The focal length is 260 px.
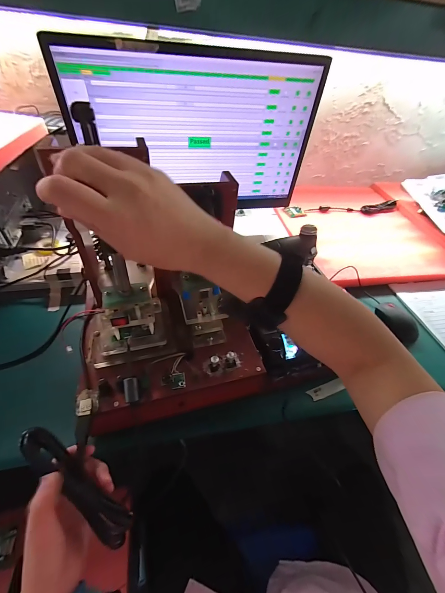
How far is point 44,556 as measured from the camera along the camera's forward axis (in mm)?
237

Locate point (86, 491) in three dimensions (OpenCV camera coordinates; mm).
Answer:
(-142, 204, 273)

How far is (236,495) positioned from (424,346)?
19.00 inches

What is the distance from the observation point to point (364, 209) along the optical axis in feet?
2.693

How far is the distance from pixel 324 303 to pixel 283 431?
35.0 centimetres

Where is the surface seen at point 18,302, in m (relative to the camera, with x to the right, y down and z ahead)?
(-0.393, 0.011, 0.503)

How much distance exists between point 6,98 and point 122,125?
1.288ft

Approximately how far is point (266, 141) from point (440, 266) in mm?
548

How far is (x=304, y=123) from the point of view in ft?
1.840

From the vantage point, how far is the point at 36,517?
0.791 feet

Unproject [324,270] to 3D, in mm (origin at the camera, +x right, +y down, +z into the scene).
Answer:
(243, -62, 623)

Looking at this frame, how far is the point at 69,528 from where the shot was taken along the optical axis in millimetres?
278

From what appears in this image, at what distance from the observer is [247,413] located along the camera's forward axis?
1.726ft

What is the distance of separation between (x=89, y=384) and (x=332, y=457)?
40.8cm

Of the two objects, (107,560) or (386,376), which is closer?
(386,376)

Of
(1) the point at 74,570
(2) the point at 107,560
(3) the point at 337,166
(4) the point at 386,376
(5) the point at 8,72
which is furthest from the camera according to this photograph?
(3) the point at 337,166

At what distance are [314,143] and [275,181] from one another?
12.19 inches

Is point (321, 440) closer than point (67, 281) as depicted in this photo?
Yes

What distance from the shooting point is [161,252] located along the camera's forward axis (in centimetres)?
21.0

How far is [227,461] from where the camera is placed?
537 mm

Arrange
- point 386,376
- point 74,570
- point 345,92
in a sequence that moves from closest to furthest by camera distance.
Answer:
point 386,376
point 74,570
point 345,92

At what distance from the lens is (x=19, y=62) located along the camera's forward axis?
0.600m
